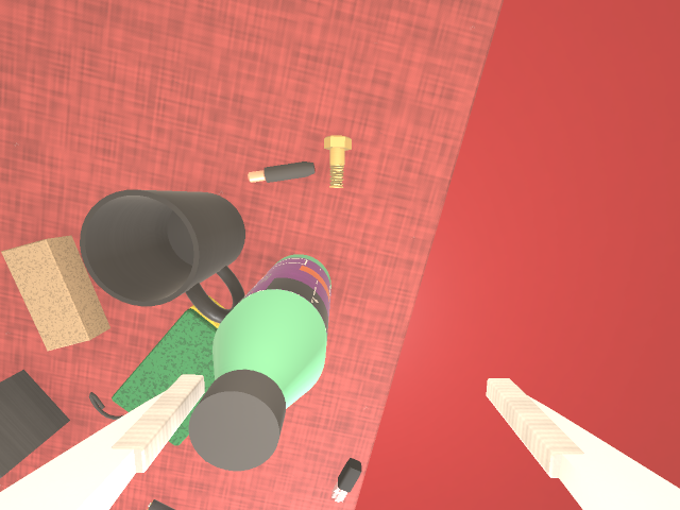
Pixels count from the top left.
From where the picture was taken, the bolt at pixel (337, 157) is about 0.241m away.
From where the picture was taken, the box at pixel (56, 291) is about 0.249m away.
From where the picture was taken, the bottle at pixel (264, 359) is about 0.123m away.
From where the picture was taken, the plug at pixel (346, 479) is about 0.296m away.
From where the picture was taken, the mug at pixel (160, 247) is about 0.250m away.
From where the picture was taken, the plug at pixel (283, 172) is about 0.246m away.
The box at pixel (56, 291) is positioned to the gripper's left.
